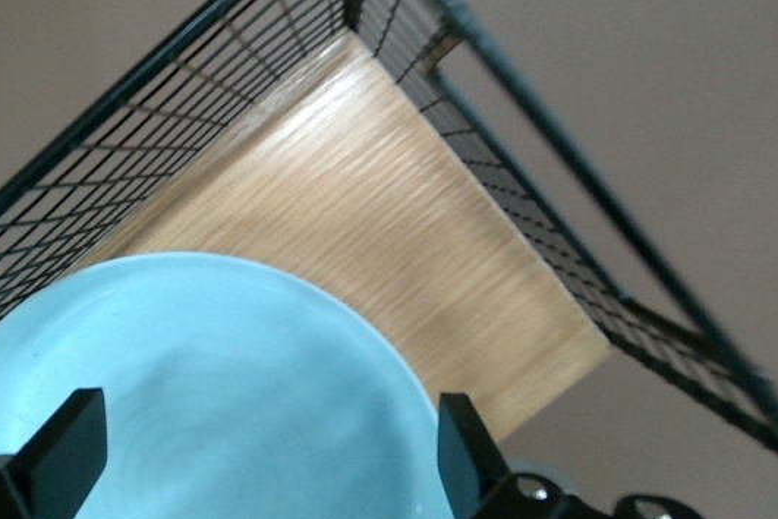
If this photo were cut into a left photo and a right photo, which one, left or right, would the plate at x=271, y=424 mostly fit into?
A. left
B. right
A
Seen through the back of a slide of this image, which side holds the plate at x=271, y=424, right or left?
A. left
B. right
B
